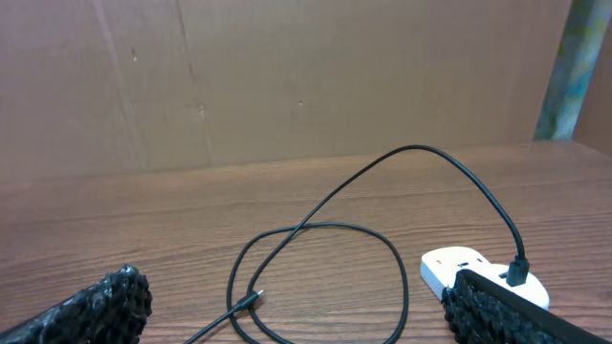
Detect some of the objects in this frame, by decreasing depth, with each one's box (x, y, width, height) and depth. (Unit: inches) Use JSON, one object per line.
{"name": "black cable", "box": [185, 290, 78, 54], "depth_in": 12.1}
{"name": "white power strip", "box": [421, 247, 129, 63], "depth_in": 11.8}

